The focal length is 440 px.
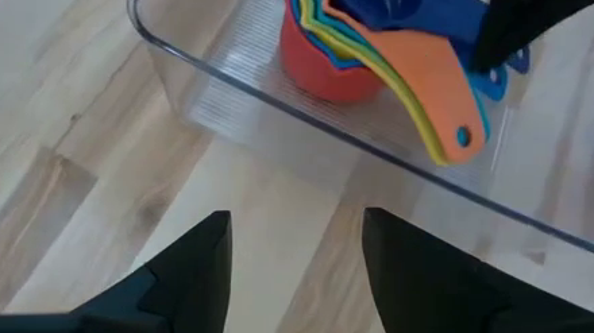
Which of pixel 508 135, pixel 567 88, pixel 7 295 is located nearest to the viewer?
pixel 7 295

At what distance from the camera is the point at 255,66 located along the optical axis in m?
0.294

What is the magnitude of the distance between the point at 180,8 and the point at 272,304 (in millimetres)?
206

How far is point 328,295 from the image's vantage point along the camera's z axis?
255mm

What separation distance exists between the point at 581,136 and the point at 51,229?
361mm

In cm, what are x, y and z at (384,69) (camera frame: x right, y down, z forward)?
(4.4, -5.0, 22.8)

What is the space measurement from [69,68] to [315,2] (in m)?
0.160

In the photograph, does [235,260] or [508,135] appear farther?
[508,135]

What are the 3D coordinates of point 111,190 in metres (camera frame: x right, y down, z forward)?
(-0.108, 0.014, 0.246)

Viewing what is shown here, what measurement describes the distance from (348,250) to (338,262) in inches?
0.40

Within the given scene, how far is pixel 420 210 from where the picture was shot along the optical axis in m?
0.286

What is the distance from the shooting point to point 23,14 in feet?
0.883

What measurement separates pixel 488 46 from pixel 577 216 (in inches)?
6.90

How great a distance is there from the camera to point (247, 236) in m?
0.256

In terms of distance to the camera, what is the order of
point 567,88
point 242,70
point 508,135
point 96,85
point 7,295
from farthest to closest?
point 567,88, point 508,135, point 242,70, point 96,85, point 7,295

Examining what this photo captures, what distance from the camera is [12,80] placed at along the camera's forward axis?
0.831 feet

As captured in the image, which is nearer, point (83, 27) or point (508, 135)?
point (83, 27)

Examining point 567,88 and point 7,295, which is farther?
point 567,88

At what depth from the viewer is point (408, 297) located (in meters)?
0.084

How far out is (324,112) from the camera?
0.294m

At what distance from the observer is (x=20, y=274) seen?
221 mm

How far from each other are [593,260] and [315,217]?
18.6cm

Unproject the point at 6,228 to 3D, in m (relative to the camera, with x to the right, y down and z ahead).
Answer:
(-0.160, 0.034, 0.227)
